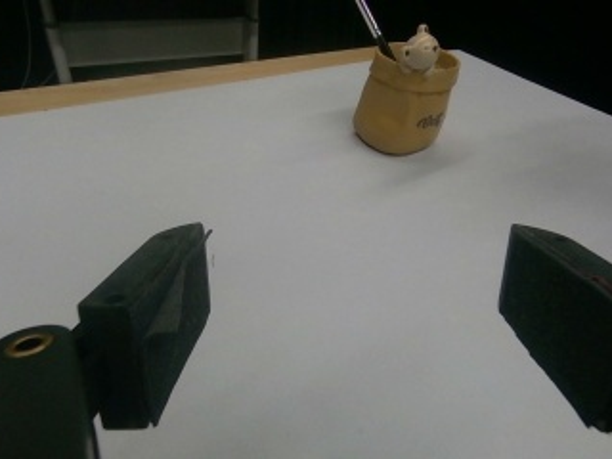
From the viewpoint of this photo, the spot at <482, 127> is 18 in away.
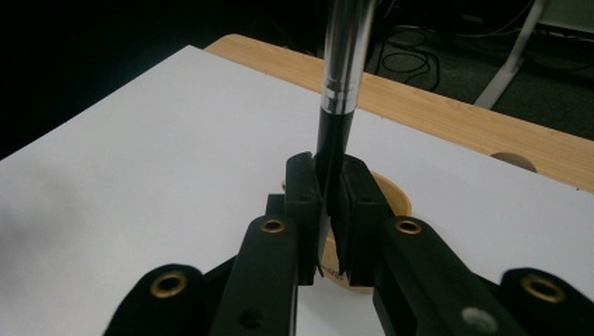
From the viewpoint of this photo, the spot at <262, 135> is 15 in away.
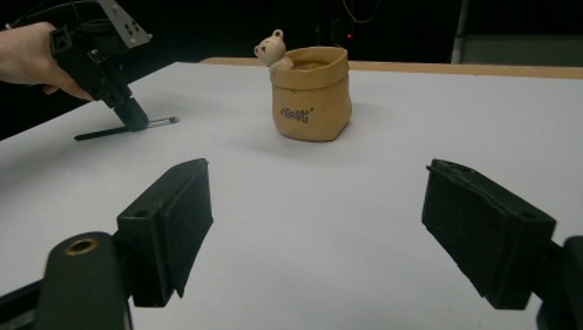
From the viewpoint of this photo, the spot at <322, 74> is 10 in away.
